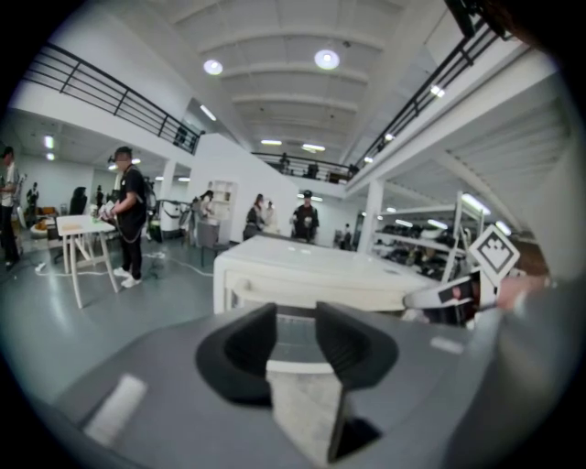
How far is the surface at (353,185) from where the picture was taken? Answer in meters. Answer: 4.21 m
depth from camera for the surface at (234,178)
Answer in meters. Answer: 3.74 m
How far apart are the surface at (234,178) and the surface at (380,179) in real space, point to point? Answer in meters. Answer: 3.87 m
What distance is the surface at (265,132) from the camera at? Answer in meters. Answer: 6.59 m
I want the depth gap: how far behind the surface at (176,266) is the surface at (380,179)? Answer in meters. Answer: 0.76 m
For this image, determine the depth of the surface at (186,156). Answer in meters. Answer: 3.46 m
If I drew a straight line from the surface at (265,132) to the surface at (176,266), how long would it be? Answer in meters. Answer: 7.86 m
